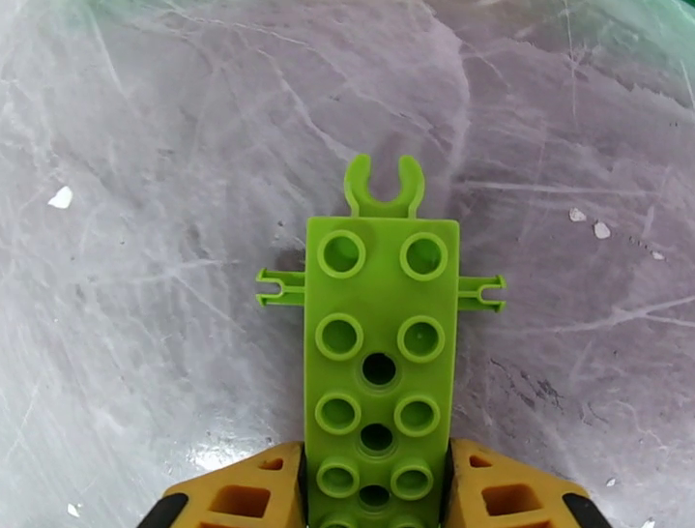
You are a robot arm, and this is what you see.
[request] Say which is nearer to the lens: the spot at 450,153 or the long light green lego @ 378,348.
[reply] long light green lego @ 378,348
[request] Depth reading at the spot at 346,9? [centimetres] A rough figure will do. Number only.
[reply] 11
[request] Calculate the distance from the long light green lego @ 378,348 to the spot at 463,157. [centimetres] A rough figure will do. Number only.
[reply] 6
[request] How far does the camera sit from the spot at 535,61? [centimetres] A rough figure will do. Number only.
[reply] 10
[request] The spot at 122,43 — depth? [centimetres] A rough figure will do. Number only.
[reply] 11
